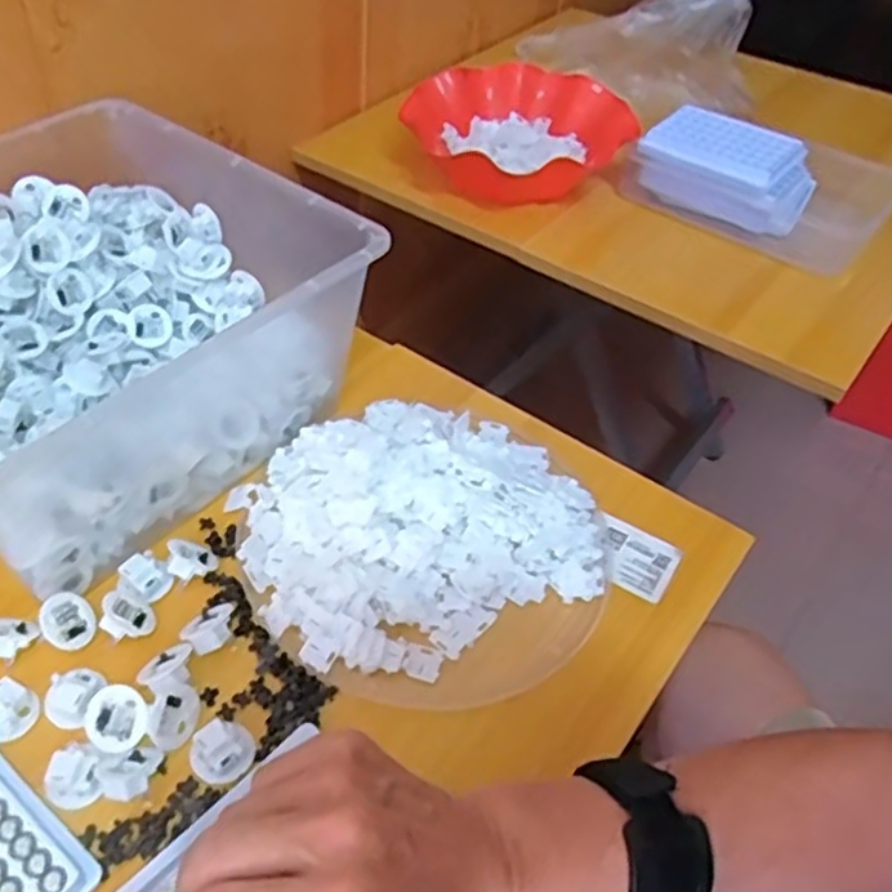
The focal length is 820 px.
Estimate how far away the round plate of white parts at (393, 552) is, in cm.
51.4
